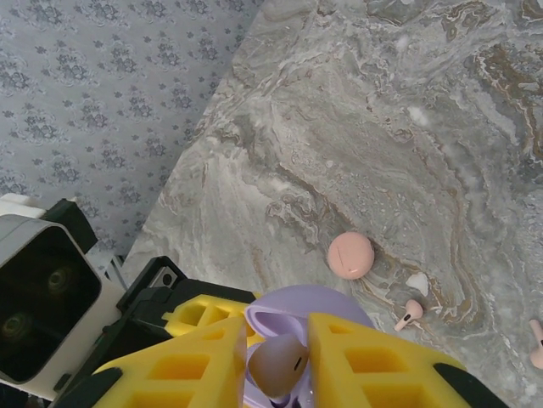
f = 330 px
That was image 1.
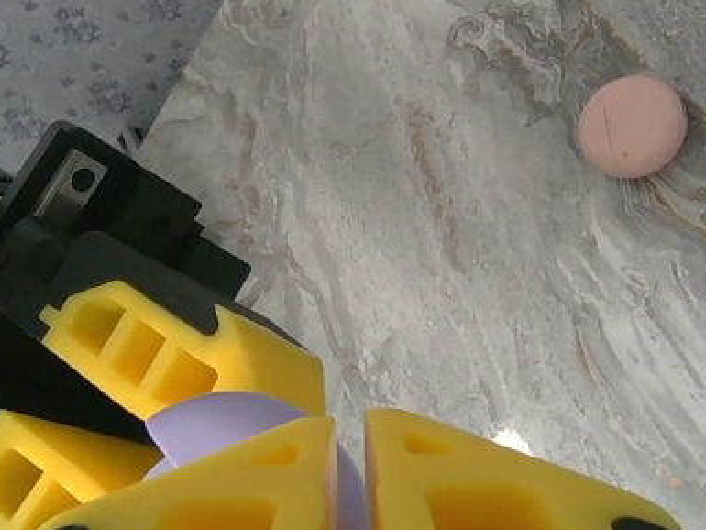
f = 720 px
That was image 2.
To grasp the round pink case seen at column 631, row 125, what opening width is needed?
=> 4.9 centimeters.
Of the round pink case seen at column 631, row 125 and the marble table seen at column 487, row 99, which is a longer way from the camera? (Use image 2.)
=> The marble table.
